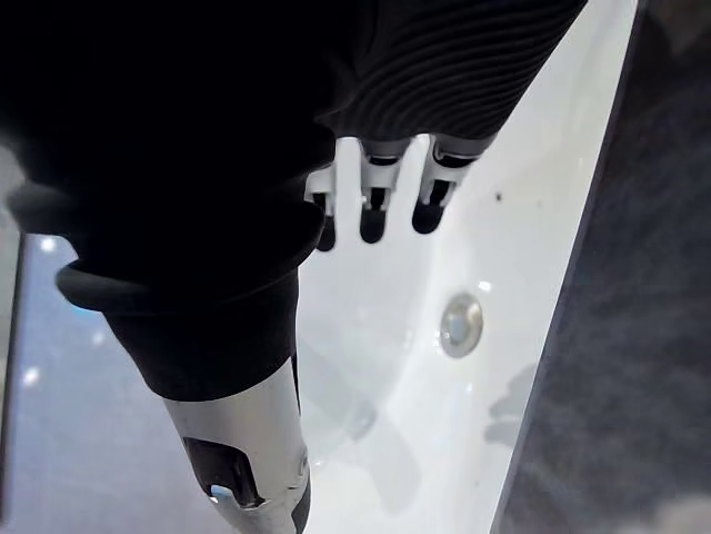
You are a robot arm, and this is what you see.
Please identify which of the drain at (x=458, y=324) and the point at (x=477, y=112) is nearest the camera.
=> It's the point at (x=477, y=112).
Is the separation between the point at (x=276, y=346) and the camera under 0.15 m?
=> yes
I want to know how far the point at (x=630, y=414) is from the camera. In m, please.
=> Its depth is about 0.108 m.
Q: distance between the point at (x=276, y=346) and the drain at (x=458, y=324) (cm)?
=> approx 24.7 cm
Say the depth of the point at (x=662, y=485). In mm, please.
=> It's 96 mm away.
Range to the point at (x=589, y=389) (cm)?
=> It's roughly 12.4 cm from the lens.
